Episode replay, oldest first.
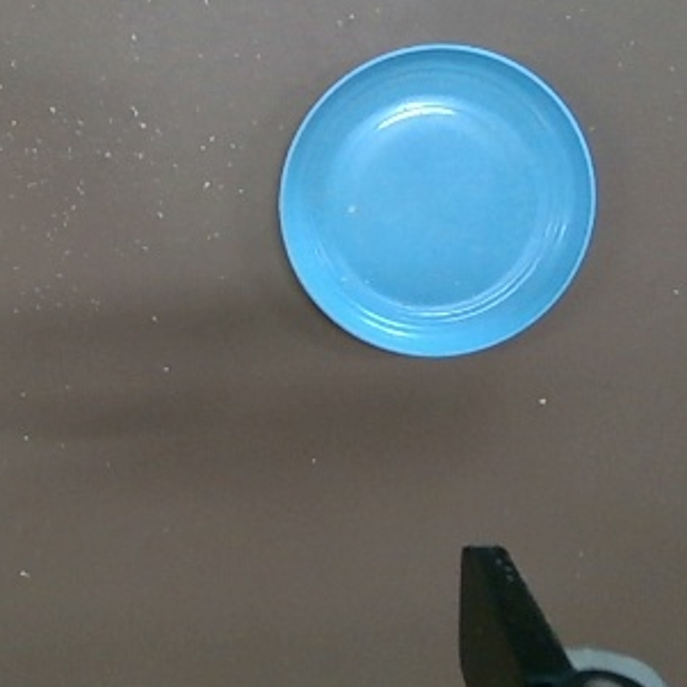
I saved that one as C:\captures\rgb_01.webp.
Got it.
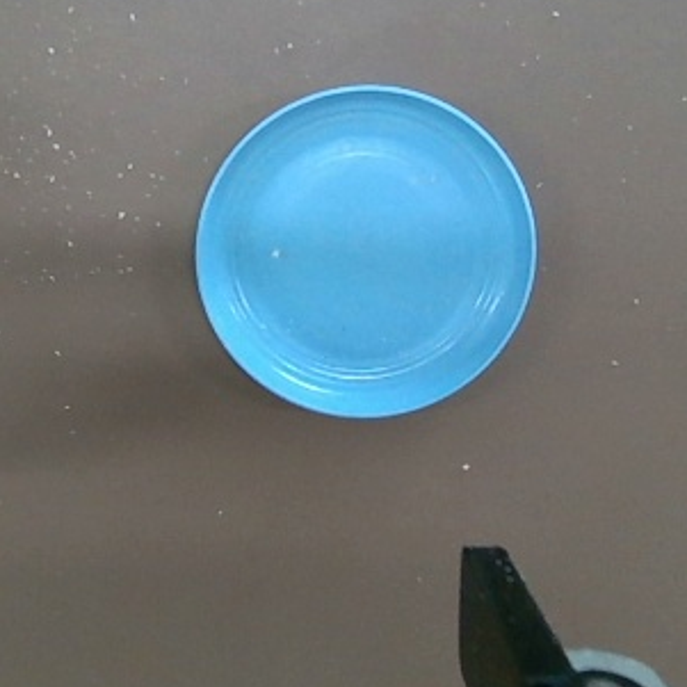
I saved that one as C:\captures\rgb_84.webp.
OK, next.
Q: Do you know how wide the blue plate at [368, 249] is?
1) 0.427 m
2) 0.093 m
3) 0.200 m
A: 3)
